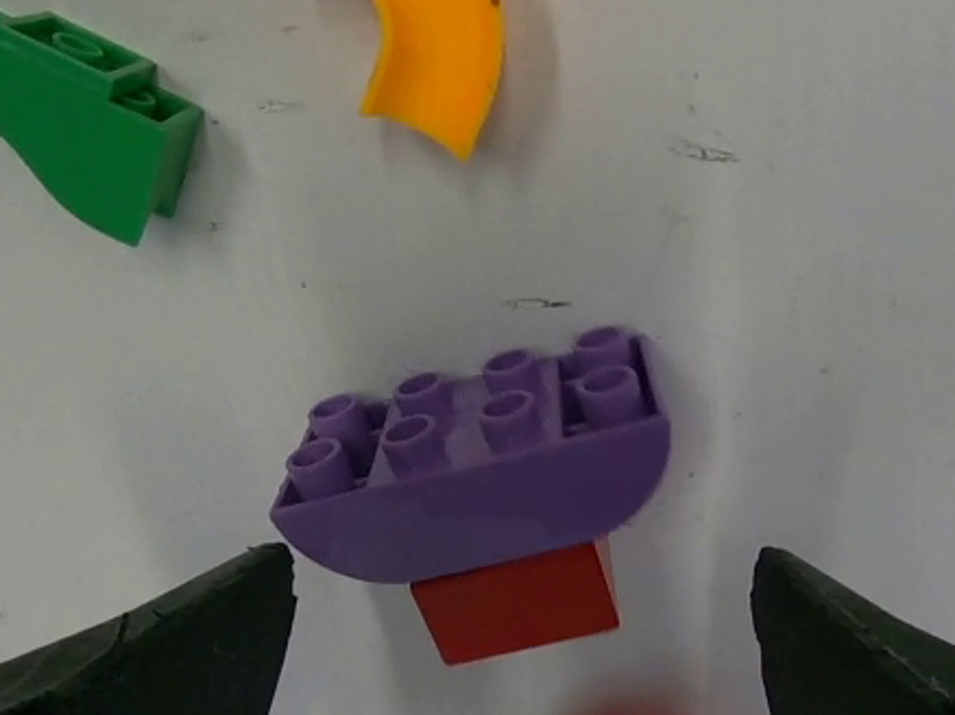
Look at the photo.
[request] To stack the lime curved plastic brick located at (68,97) on top of the small square red plastic brick located at (548,598), which way across the picture must the lime curved plastic brick located at (68,97) be moved, right or left? Answer in JSON.
[reply] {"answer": "right"}
[request] If this photo were rotated a quarter turn counterclockwise, would the lime curved plastic brick located at (68,97) end up above or below the small square red plastic brick located at (548,598)? Answer in JSON.
[reply] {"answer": "below"}
[request] Zoomed in at the top of this image and scrolling down, which of the small square red plastic brick located at (548,598) or the lime curved plastic brick located at (68,97) comes into view first? Answer in JSON.
[reply] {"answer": "the lime curved plastic brick"}
